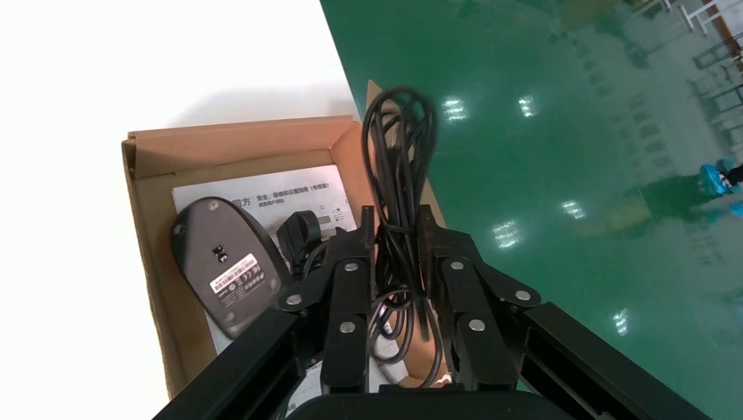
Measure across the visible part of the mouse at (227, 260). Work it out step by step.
Real size ≈ 6.0 cm
Opposite edges: (191, 286), (266, 233)
Size in the image = √((266 − 191)² + (286 − 233)²) = 92 px
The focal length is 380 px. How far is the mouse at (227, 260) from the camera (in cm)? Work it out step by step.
Distance = focal length × real size ÷ size in the image = 380 × 6.0 ÷ 92 = 24.8 cm
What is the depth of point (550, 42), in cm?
245.5
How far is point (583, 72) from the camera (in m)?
2.513
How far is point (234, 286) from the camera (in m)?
0.260
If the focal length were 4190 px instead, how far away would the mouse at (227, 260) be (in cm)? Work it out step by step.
Distance = focal length × real size ÷ size in the image = 4190 × 6.0 ÷ 92 = 273.3 cm
